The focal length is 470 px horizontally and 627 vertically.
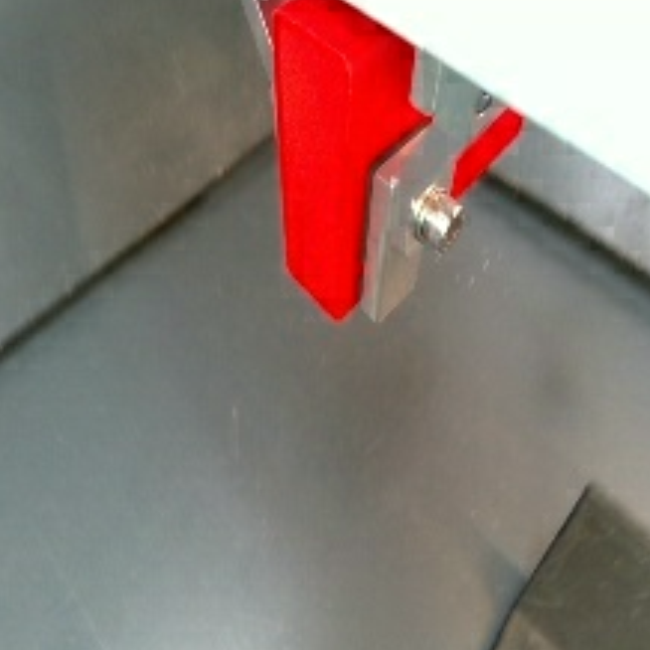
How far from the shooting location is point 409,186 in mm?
111

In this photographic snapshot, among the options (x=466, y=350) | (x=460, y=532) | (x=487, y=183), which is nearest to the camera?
(x=460, y=532)

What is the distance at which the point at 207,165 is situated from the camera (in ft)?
0.828

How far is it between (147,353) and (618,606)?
19.2cm

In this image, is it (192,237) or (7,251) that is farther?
(192,237)

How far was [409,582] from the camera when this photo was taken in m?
0.166

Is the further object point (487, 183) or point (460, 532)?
point (487, 183)

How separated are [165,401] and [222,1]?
166 mm

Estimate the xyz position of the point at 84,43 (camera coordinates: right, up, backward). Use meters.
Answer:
(-0.111, 0.098, -0.217)

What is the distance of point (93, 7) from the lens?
0.219m

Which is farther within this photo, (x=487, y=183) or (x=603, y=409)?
(x=487, y=183)

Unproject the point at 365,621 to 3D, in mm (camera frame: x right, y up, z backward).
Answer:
(14, -77, -159)

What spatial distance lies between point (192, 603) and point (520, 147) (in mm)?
231

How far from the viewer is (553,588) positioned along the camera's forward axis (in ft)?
0.493

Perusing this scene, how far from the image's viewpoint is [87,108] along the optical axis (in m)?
0.218

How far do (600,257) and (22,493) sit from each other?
0.916ft

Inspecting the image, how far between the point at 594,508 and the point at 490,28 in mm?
120

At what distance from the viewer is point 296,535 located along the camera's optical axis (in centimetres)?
17.3

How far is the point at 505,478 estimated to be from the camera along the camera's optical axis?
186mm

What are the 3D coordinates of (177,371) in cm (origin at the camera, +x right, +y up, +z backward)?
(-6.5, -1.5, -20.6)

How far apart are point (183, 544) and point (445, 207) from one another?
130mm

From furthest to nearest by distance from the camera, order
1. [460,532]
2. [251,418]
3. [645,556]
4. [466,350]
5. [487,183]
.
[487,183] > [466,350] > [251,418] > [460,532] > [645,556]

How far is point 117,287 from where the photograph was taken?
0.745 feet
